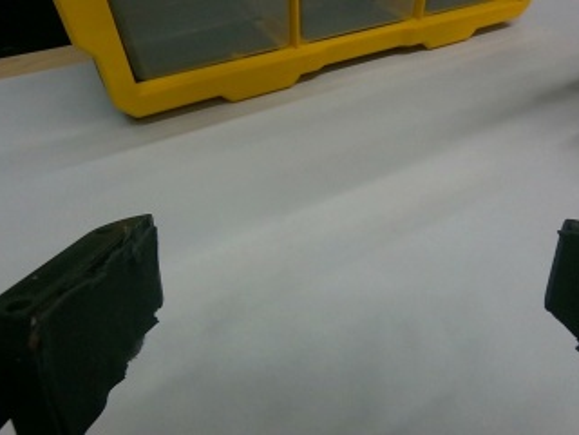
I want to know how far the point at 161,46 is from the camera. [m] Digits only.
0.256

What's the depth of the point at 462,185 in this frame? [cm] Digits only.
22.4

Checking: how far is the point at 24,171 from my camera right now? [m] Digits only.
0.246

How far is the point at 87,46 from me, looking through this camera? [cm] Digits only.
22.9

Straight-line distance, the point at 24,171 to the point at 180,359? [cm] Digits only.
16.6

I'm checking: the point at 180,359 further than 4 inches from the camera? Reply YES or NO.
YES

